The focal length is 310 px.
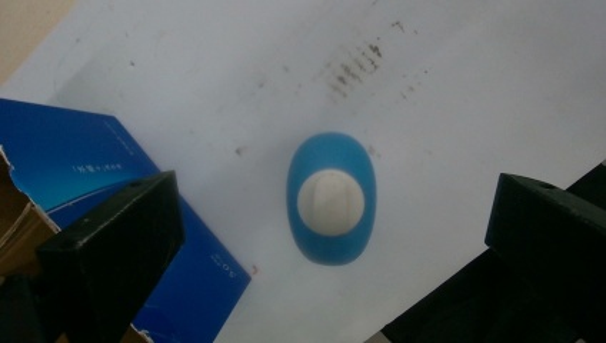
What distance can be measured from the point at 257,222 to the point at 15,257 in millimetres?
205

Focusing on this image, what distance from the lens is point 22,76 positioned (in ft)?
1.179

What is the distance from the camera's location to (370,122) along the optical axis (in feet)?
1.076

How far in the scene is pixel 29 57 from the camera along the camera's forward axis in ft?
1.170

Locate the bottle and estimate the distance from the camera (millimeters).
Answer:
[330, 199], 143 millimeters

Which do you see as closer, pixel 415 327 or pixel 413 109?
pixel 413 109

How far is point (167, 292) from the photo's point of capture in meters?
0.235

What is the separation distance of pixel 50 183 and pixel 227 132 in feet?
0.546

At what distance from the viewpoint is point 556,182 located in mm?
316

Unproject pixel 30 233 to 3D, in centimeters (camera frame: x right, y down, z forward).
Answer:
(-20.2, 4.6, 22.8)

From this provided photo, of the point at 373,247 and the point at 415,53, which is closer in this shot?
the point at 415,53

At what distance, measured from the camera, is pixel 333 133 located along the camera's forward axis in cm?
33.2

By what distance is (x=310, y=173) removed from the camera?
6.15 inches

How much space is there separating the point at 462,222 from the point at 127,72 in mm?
403

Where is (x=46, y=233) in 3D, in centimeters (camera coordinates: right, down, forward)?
(-20.2, 4.9, 24.2)

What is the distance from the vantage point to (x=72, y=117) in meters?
0.286

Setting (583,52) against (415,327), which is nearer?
(583,52)

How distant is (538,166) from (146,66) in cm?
43.2
